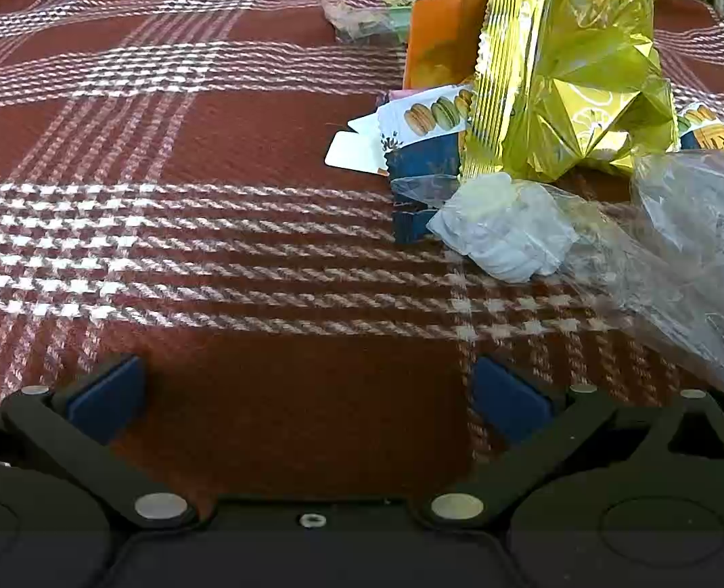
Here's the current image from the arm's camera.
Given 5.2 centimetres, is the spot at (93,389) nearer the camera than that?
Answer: no
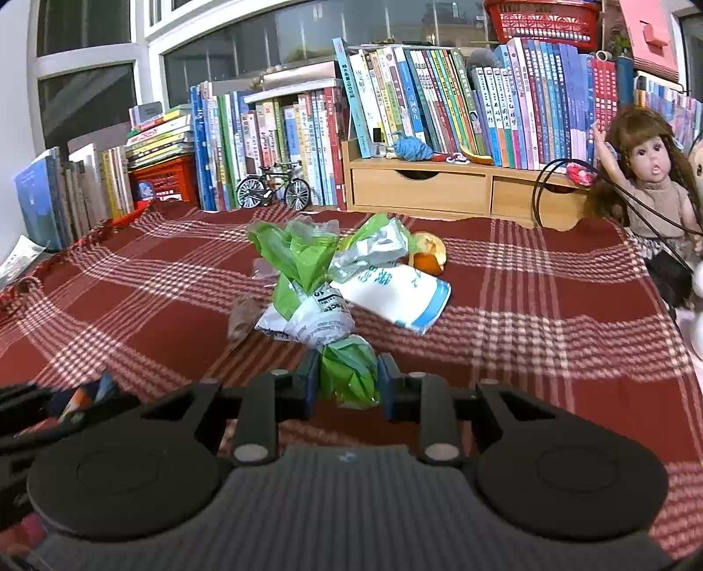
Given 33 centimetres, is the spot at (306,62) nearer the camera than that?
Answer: no
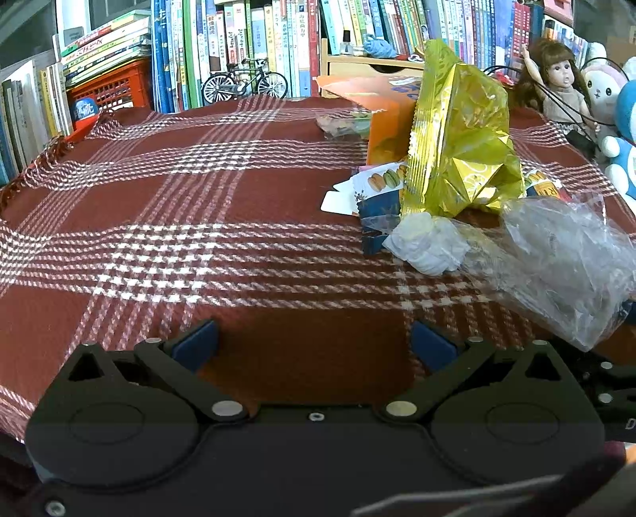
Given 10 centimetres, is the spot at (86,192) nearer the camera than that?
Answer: no
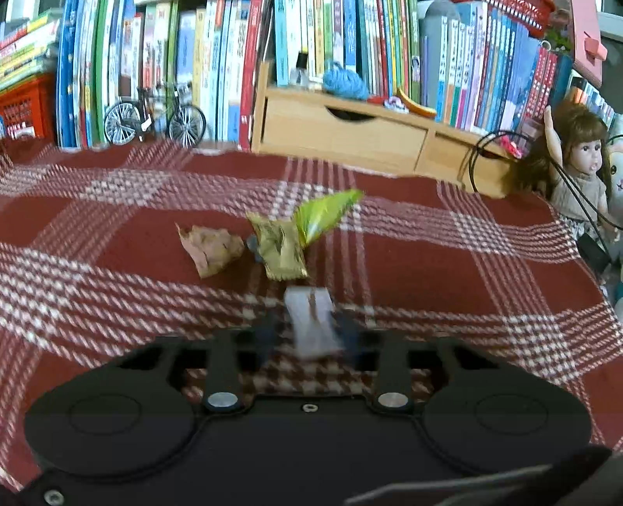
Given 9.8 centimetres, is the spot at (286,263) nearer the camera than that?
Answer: no
